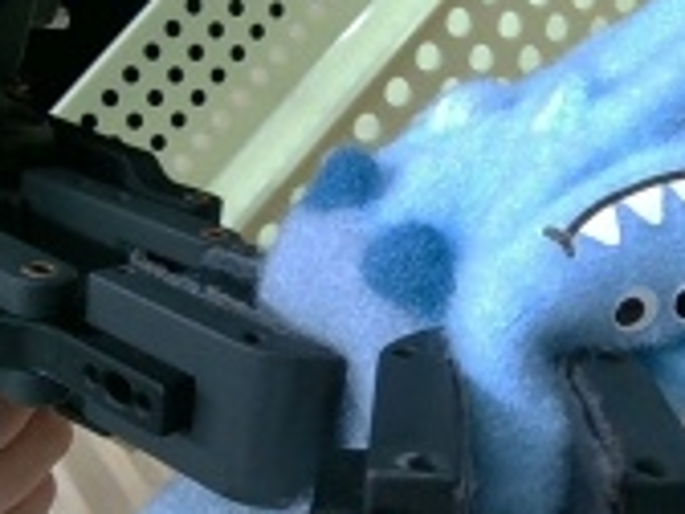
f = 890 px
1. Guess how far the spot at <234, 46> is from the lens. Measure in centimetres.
46.2 centimetres
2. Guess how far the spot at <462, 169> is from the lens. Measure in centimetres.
10.3 centimetres
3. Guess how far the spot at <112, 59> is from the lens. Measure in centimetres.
43.0 centimetres
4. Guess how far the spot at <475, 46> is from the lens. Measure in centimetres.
29.1 centimetres
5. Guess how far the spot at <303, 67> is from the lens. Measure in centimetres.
47.9 centimetres
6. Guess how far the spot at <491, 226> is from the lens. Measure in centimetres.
9.5 centimetres
